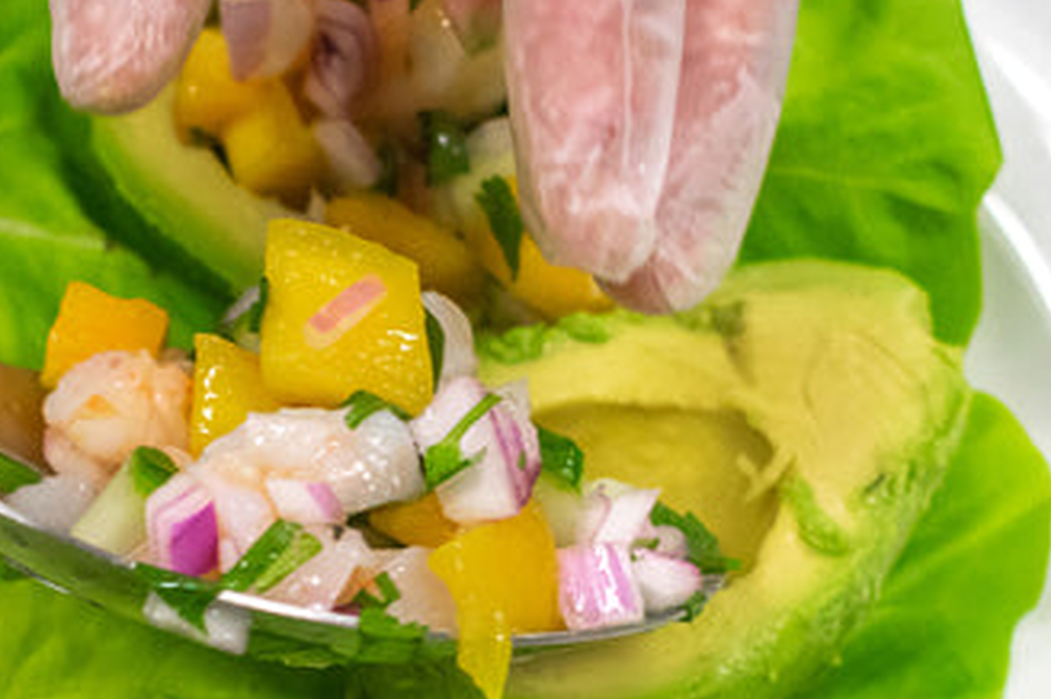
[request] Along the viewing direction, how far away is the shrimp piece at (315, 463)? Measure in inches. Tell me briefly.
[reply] 10.1 in from the camera.
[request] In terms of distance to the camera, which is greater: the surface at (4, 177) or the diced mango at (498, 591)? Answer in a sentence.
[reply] It would be the surface at (4, 177).
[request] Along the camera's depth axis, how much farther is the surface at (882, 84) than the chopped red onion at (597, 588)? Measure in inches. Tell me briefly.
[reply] About 2.6 in further away.
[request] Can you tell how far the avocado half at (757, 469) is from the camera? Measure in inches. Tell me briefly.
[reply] Around 11.3 in.
